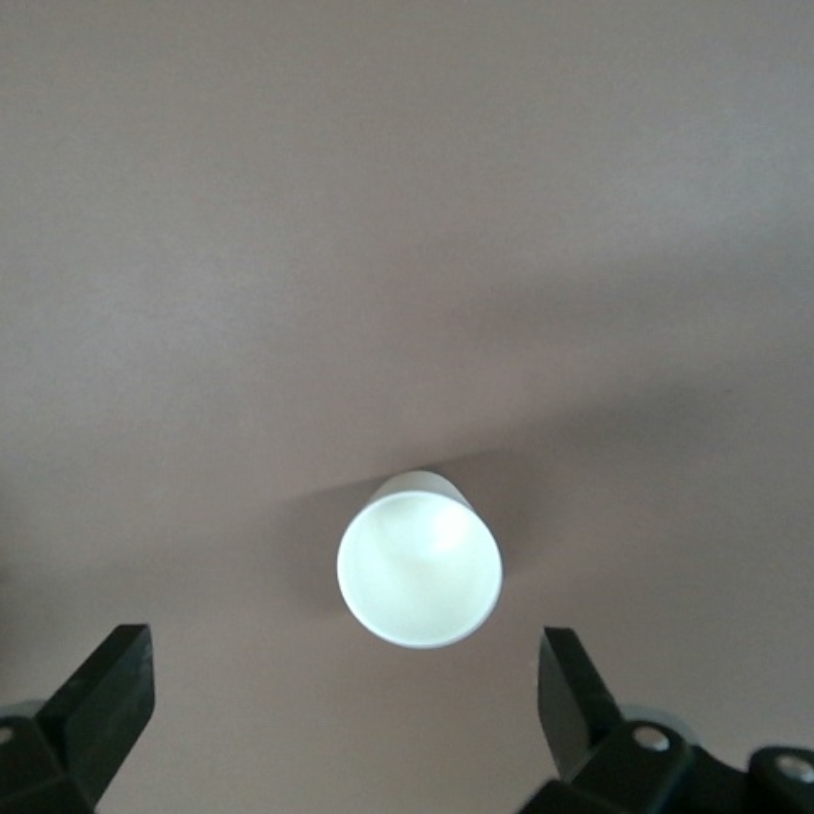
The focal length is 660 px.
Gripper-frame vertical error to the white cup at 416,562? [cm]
Down by 4.4 cm

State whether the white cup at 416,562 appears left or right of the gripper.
Right

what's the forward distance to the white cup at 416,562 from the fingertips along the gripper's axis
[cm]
~22.0 cm

